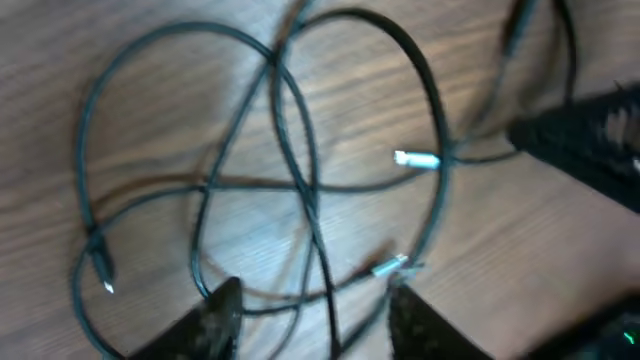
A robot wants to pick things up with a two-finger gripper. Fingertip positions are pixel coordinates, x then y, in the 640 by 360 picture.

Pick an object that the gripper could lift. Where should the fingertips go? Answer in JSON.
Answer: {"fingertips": [[71, 278], [131, 251]]}

